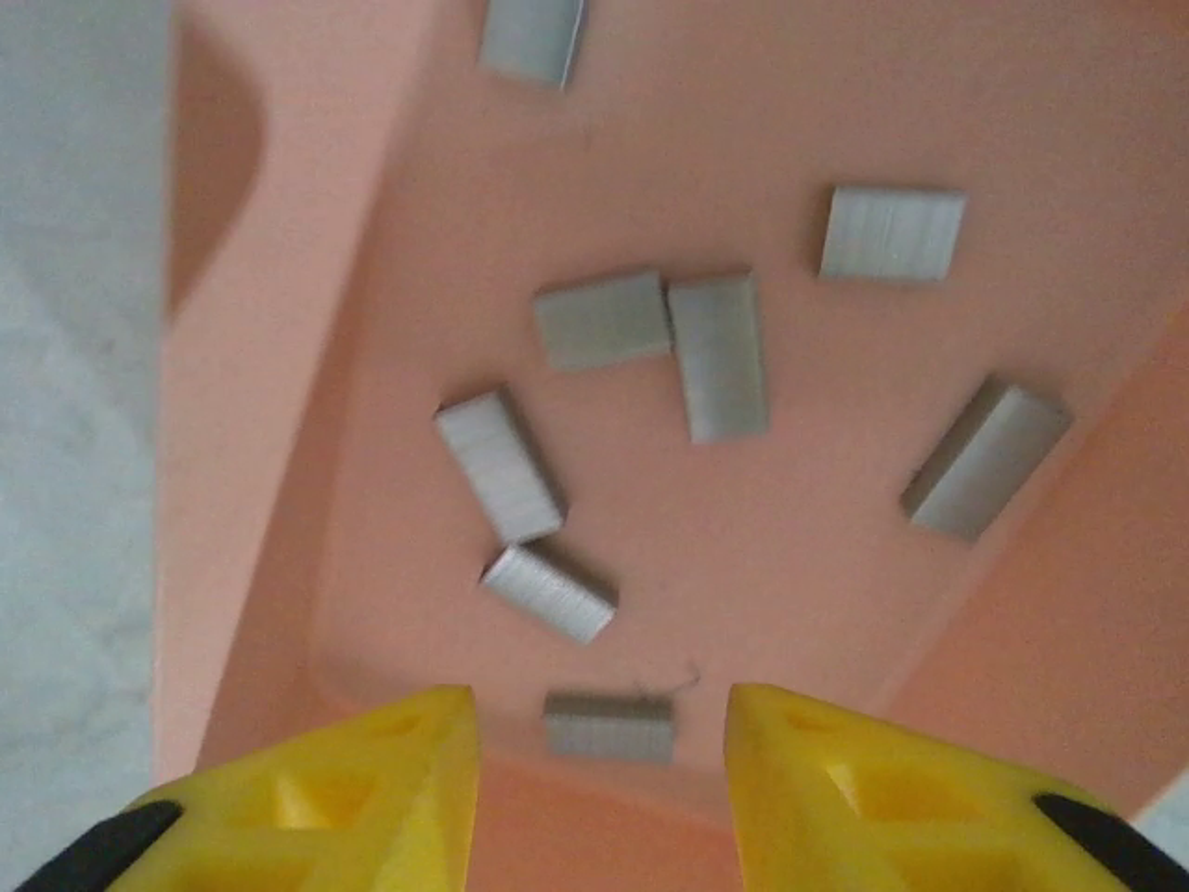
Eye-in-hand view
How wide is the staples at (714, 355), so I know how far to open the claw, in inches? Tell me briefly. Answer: Measured across, the staples at (714, 355) comes to 0.5 inches.
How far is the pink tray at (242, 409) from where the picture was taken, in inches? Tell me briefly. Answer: Along the camera's viewing axis, the pink tray at (242, 409) is 3.9 inches out.
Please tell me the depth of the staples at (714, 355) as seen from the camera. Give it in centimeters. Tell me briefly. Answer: Measured from the camera, the staples at (714, 355) is 11.1 centimeters away.
